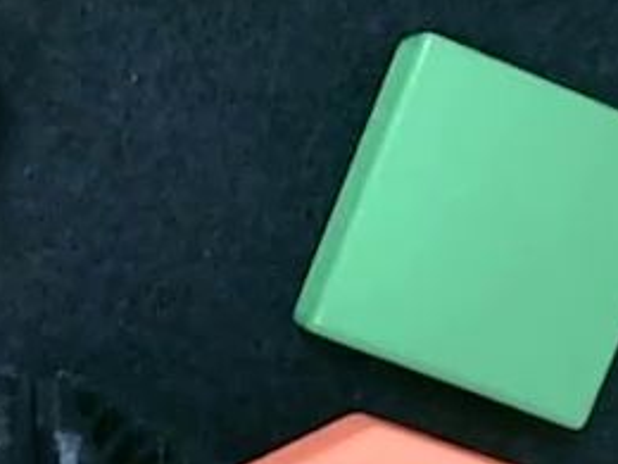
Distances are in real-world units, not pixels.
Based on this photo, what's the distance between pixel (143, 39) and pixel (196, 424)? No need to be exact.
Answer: The actual distance between pixel (143, 39) and pixel (196, 424) is close to 5 centimetres.
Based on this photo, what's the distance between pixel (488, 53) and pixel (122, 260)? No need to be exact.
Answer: The actual distance between pixel (488, 53) and pixel (122, 260) is close to 5 centimetres.
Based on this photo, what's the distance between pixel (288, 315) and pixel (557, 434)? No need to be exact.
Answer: The actual distance between pixel (288, 315) and pixel (557, 434) is close to 4 centimetres.
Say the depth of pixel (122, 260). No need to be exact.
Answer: Relative to the camera, pixel (122, 260) sits at a depth of 13 centimetres.
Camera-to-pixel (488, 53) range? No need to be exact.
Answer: Pixel (488, 53) sits 14 centimetres from the camera.
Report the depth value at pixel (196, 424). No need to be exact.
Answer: Pixel (196, 424) sits 13 centimetres from the camera.
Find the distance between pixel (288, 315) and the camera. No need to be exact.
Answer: Pixel (288, 315) appears at a camera distance of 13 centimetres.
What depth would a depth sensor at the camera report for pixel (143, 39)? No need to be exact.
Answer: The z-distance from the camera to pixel (143, 39) is 12 centimetres.
